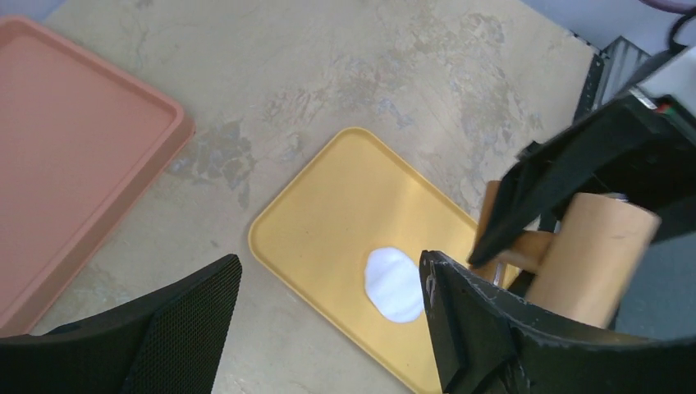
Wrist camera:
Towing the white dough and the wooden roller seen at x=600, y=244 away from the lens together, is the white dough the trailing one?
no

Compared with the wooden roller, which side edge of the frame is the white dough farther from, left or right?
right

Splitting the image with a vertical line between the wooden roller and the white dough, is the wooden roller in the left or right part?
right

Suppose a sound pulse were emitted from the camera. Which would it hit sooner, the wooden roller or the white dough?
the wooden roller

